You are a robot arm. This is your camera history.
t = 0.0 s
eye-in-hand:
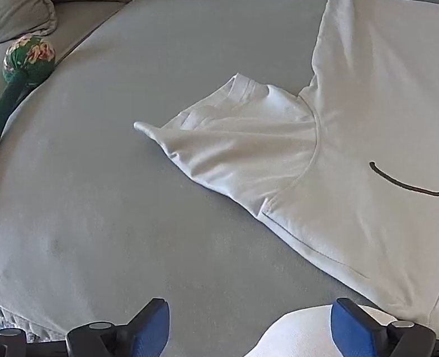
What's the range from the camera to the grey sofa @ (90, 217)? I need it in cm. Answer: About 33.4 centimeters
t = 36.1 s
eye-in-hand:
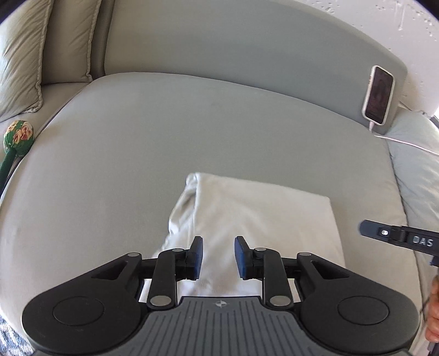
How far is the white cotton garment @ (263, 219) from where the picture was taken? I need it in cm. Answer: About 23.7 centimeters
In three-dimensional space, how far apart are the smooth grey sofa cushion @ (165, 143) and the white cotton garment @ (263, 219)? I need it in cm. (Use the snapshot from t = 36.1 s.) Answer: About 18.1 centimeters
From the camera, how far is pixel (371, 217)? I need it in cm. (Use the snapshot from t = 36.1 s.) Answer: About 27.2 centimeters
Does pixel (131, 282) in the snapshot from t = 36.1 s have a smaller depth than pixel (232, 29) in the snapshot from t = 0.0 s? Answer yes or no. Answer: Yes
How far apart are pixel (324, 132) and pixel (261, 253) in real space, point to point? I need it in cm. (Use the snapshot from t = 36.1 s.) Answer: About 36.5 centimeters
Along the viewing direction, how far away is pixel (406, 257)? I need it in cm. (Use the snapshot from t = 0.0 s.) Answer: About 26.2 centimeters
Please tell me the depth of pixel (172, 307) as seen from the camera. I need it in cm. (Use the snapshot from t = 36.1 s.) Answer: About 5.8 centimeters
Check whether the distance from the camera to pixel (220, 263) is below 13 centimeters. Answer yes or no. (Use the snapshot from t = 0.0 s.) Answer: No
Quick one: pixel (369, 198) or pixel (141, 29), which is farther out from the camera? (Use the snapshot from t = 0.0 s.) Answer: Pixel (141, 29)
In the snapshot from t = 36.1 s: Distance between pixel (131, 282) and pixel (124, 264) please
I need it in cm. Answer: About 1.6 centimeters
